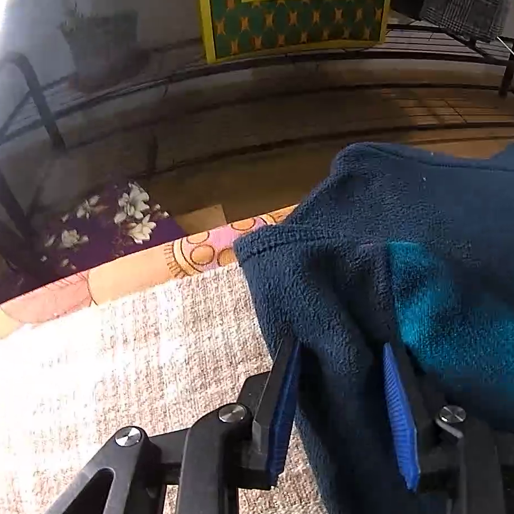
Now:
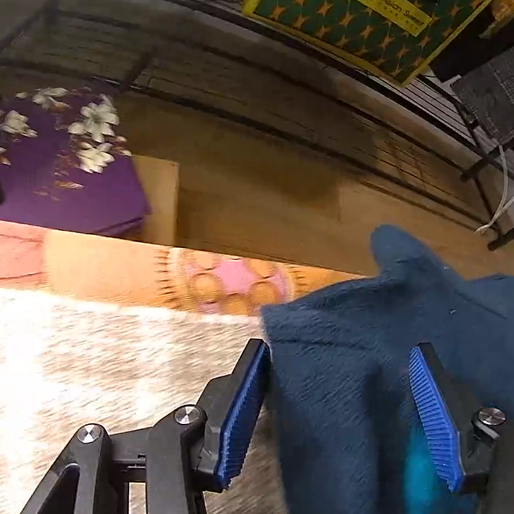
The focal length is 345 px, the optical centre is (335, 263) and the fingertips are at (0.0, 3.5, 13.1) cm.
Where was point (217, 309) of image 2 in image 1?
[213, 265]
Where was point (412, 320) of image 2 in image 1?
[377, 206]
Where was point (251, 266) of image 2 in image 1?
[237, 226]
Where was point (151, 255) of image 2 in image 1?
[161, 251]
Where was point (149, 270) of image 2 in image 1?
[160, 260]
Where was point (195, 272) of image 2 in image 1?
[193, 247]
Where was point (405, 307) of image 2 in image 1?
[364, 195]
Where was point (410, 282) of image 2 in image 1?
[357, 169]
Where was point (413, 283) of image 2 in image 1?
[360, 170]
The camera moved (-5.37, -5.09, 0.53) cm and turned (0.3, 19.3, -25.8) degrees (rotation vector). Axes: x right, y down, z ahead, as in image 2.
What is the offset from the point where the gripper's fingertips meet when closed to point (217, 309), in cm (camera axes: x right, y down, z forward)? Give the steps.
Same point in image 1: (213, 265)
Lens distortion: small
With the camera's turn undone = (213, 265) rotated by (-0.3, -19.3, 25.8) degrees = (77, 174)
Disparity in x = 77 - 217 = -140 px
Pixels from centre = 77 - 335 = -258 px
Depth = (focal length × move right - pixels from centre × move ahead) / disparity = (345 × (-5.37) - (-258) × 0.53) / (-140) = (-1852.65 - (-136.74)) / (-140) = -1715.91 / (-140) = 12.3 cm
Right of the camera ≈ -4.4 cm
Down from the camera ≈ 1.7 cm
Offset = (right, down, depth) - fingertips = (-4.4, 1.7, 12.3) - (0.0, 3.5, 13.1) = (-4.4, -1.8, -0.8) cm
Is that point where the fingertips would close? no
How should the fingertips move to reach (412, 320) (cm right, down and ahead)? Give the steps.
Same point in image 1: (377, 206)
Lens distortion: small
With the camera's turn undone = (377, 206) rotated by (-0.3, -19.3, 25.8) degrees = (284, 206)
Disparity in x = 284 - 412 = -128 px
Pixels from centre = 284 - 335 = -51 px
Depth = (focal length × move right - pixels from centre × move ahead) / disparity = (345 × (-5.37) - (-51) × 0.53) / (-128) = (-1852.65 - (-27.03)) / (-128) = -1825.62 / (-128) = 14.3 cm
Right of the camera = (x - centre x) × depth / focal length = (412 - 335) × 14.3 / 345 = 3.2 cm
Down from the camera = (y - centre y) × depth / focal length = (320 - 263) × 14.3 / 345 = 2.4 cm
Offset = (right, down, depth) - fingertips = (3.2, 2.4, 14.3) - (0.0, 3.5, 13.1) = (3.2, -1.1, 1.2) cm
Is that point where the fingertips would close? maybe
